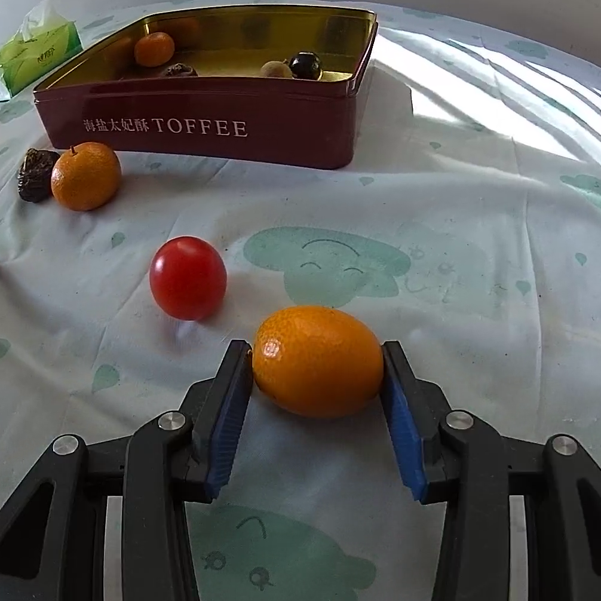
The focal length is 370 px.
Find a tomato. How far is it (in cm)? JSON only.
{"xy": [188, 273], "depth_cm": 12.3}
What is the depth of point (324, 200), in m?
0.180
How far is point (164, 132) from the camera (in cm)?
19.8
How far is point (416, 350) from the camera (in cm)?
13.1
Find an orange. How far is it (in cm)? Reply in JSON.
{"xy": [317, 359], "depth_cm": 9.8}
